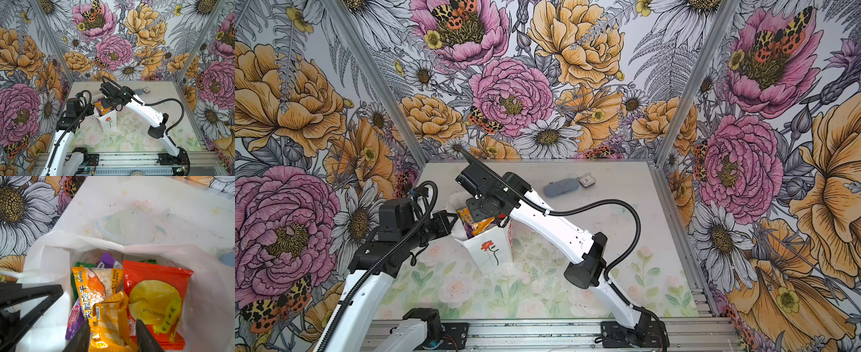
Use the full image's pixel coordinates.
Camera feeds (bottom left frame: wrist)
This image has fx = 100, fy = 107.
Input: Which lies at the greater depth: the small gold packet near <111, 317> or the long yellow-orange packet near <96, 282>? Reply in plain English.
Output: Of the pair the small gold packet near <111, 317> and the long yellow-orange packet near <96, 282>, the one farther out is the long yellow-orange packet.
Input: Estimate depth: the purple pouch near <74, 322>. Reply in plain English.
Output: From the viewpoint of this photo, the purple pouch near <74, 322> is 13.1 centimeters away.
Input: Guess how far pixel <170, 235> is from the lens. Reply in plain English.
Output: Looking through the camera, pixel <170, 235> is about 36.6 centimeters away.
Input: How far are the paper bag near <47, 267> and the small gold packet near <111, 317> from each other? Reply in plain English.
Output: The 3D distance between the paper bag near <47, 267> and the small gold packet near <111, 317> comes to 9.2 centimeters.
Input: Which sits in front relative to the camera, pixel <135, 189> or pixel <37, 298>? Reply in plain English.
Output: Looking at pixel <135, 189> and pixel <37, 298>, what sits nearer the lens is pixel <37, 298>.
